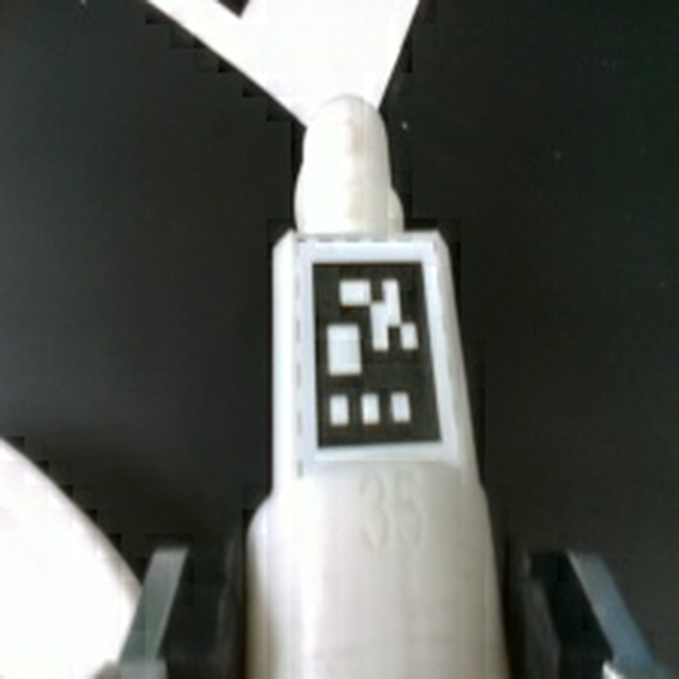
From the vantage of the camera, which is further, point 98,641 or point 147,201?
point 147,201

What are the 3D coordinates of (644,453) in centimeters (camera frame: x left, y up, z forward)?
(-7.6, -1.7, 12.1)

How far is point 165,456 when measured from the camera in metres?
0.12

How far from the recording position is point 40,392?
0.413 ft

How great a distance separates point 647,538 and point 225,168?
0.412 ft

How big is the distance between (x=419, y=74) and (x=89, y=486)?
11.6cm

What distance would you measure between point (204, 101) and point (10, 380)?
0.229ft

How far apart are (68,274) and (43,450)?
0.03m

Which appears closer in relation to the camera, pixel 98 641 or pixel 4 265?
pixel 98 641

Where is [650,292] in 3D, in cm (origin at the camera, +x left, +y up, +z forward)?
(-8.5, 0.6, 13.3)

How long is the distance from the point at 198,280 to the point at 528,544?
95mm

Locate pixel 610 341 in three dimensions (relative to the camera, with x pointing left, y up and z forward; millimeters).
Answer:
(-72, -1, 129)

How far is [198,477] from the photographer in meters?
0.12

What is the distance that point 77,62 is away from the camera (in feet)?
0.51

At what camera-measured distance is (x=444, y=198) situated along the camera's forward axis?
14.1 centimetres

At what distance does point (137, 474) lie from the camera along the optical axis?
4.73 inches

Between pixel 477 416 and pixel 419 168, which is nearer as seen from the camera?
pixel 477 416

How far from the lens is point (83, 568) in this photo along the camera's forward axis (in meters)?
0.10

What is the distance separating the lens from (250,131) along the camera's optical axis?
0.15 m

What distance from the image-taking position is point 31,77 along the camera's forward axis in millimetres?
154

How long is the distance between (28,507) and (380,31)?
0.12 m
